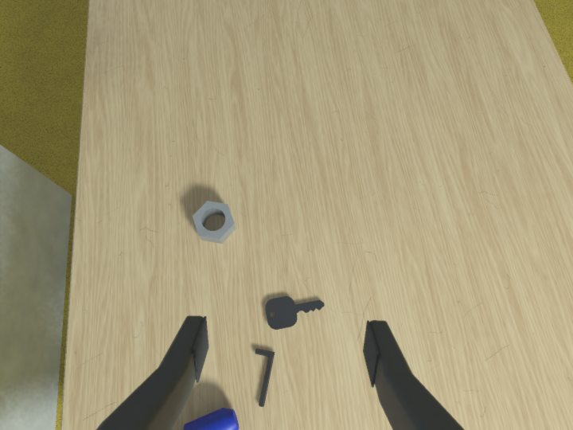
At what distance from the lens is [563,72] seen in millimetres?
394

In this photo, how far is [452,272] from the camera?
31.6cm

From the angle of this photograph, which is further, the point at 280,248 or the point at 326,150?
the point at 326,150

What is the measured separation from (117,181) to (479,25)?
1.431 ft

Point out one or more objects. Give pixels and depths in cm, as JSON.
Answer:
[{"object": "hex key", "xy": [267, 373], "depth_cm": 27.9}, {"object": "nut", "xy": [209, 212], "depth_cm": 31.4}]

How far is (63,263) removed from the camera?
3.049 feet

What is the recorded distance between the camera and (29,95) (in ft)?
3.646

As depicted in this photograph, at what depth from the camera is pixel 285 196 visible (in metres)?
0.333

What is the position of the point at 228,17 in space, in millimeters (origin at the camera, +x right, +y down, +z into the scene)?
(-65, -223, 401)

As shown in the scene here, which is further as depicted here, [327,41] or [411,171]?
[327,41]

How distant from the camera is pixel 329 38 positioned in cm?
39.7

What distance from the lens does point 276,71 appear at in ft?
1.245

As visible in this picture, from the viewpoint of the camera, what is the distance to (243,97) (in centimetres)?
36.7

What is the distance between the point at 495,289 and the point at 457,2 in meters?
0.338

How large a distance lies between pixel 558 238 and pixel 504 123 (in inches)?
5.01

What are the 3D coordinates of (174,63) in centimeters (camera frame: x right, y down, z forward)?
(-11.9, -16.2, 37.7)

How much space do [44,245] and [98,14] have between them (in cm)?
66.9

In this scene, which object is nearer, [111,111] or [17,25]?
[111,111]
